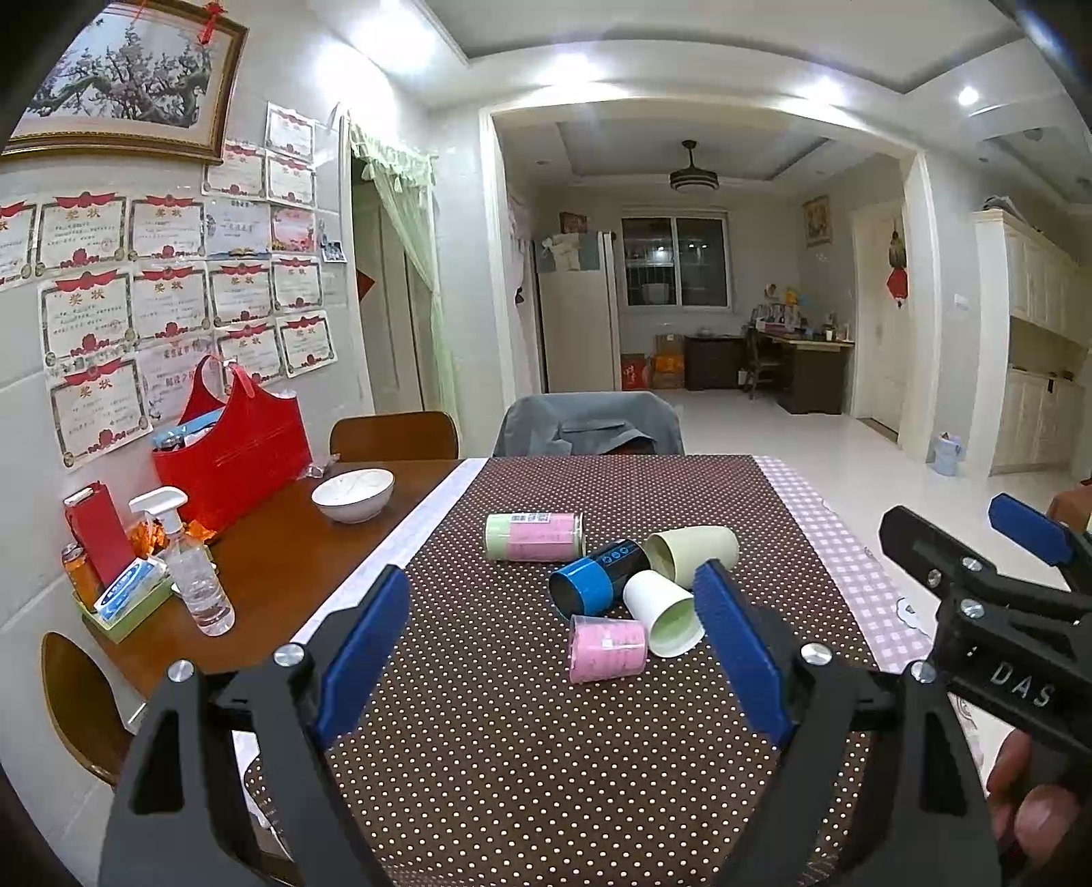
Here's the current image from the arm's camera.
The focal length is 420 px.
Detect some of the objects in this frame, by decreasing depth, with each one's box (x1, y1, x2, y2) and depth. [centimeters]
- red box: [621, 353, 649, 390], 473.8 cm
- wooden chair: [745, 327, 786, 400], 388.9 cm
- white refrigerator: [536, 232, 621, 393], 375.4 cm
- framed picture: [803, 195, 832, 247], 328.2 cm
- wooden chair: [330, 411, 458, 463], 114.1 cm
- red tote bag: [153, 355, 311, 532], 81.8 cm
- white bowl: [311, 469, 394, 524], 77.3 cm
- white paper cup: [642, 526, 739, 589], 44.5 cm
- blue and black cup: [549, 540, 650, 618], 42.9 cm
- white paper cup: [623, 570, 704, 658], 37.1 cm
- pink cup: [569, 615, 647, 684], 34.4 cm

